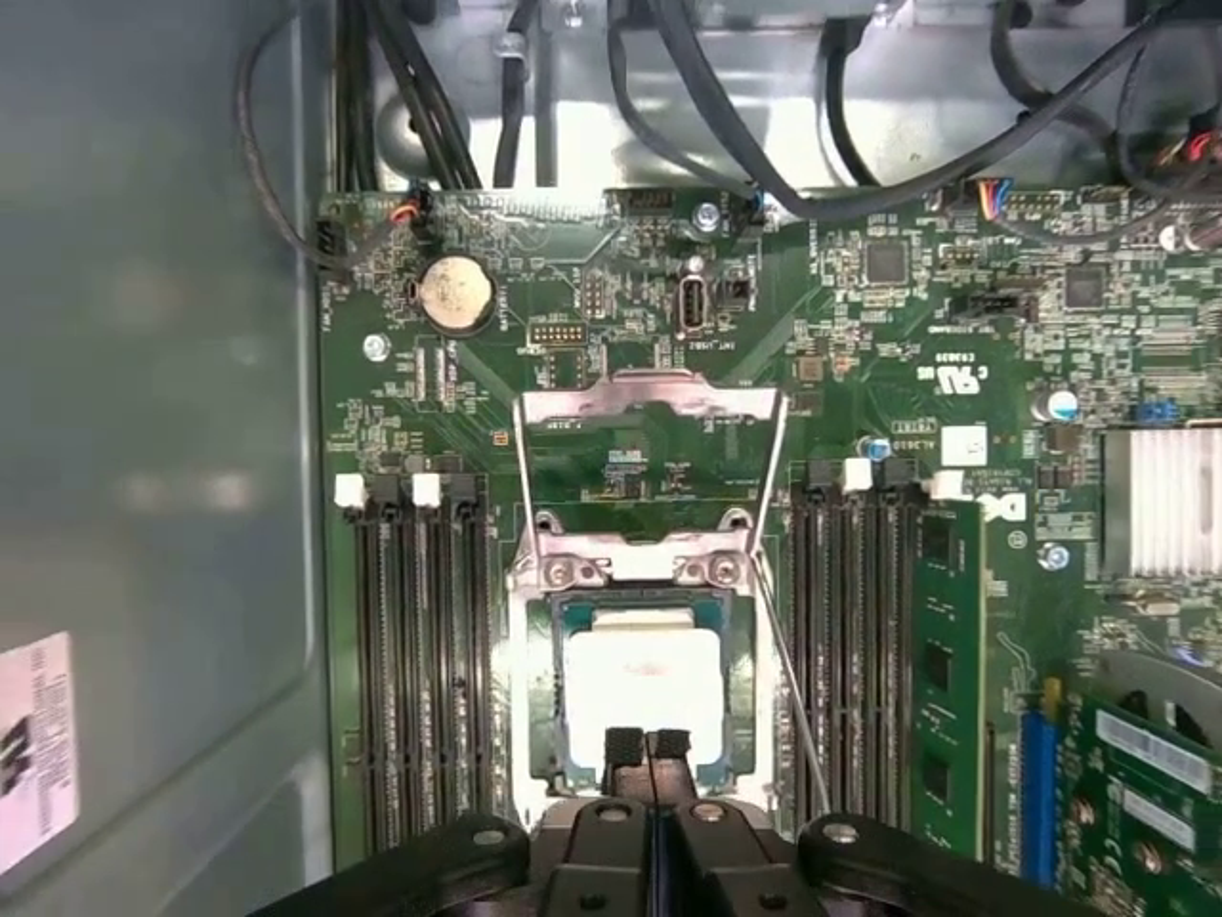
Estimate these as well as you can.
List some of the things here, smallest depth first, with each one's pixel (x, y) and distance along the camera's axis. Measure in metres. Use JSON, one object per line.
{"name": "black cable", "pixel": [680, 39], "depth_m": 0.152}
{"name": "black cable", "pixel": [252, 157], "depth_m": 0.174}
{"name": "black cable", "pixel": [1005, 60], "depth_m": 0.204}
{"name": "black cable", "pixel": [1135, 174], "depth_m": 0.208}
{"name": "silver heat sink", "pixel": [1163, 491], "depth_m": 0.211}
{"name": "green expansion card", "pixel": [869, 514], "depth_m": 0.214}
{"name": "black cable", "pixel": [1030, 232], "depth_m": 0.215}
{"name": "black cable", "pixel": [432, 92], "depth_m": 0.222}
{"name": "black cable", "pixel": [839, 37], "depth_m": 0.223}
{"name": "black cable", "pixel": [424, 125], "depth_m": 0.223}
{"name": "black cable", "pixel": [344, 27], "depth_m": 0.227}
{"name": "black cable", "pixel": [514, 69], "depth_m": 0.228}
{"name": "black cable", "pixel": [659, 144], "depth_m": 0.229}

